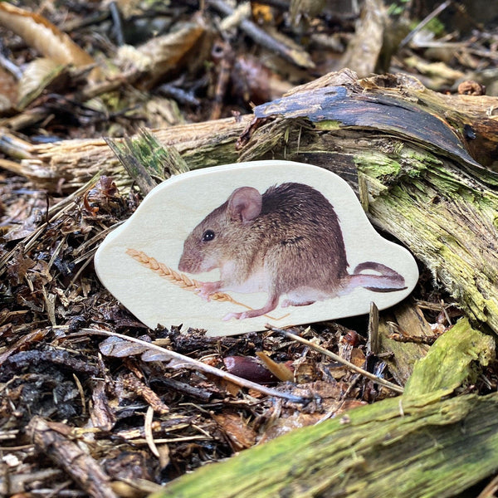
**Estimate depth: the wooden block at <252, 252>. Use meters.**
About 0.223m from the camera.

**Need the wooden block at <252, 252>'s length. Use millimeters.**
Probably 96mm.

